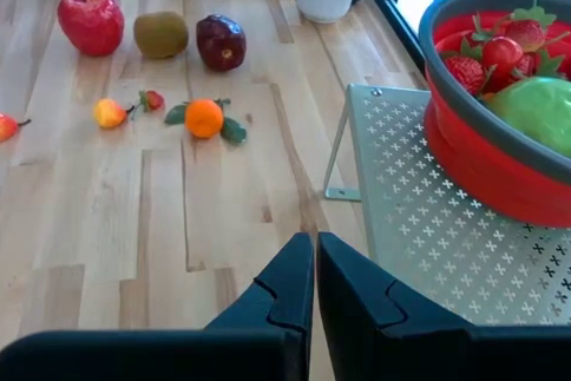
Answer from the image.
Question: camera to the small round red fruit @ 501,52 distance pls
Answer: 25.2 centimetres

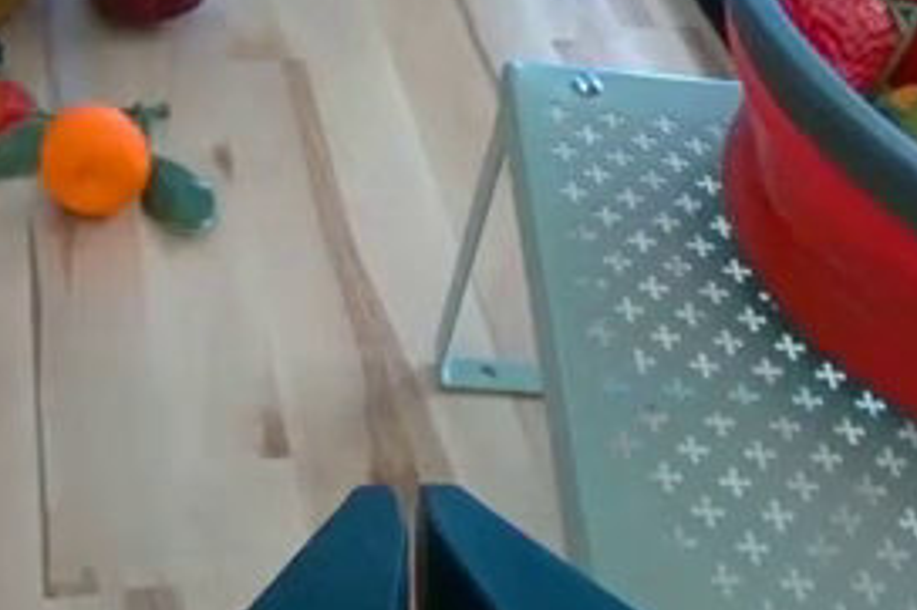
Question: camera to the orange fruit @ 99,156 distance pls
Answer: 42.6 centimetres

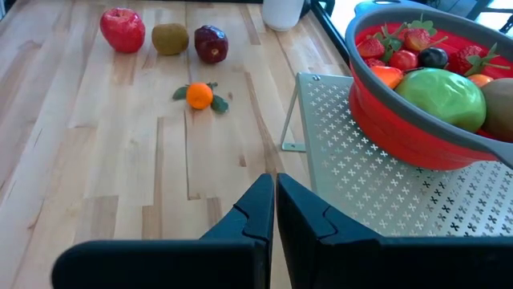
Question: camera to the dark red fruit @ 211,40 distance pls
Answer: 48.5 centimetres

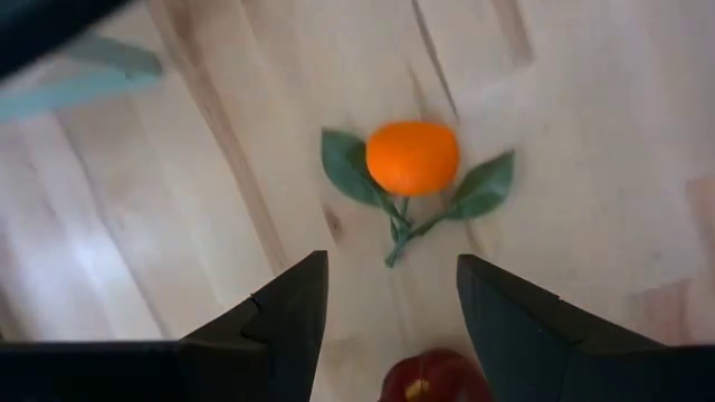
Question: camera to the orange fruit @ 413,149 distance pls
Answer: 15.7 centimetres

